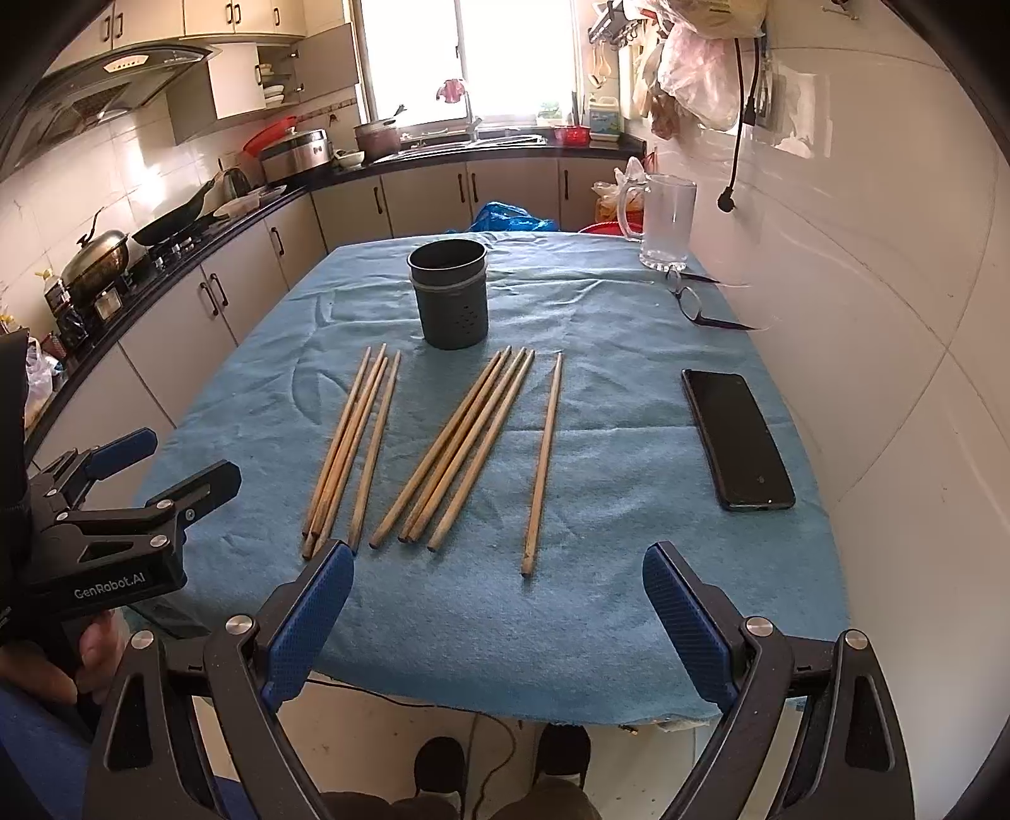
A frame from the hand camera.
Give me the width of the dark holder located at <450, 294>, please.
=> 7.3 cm
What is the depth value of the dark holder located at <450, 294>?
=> 35.6 cm
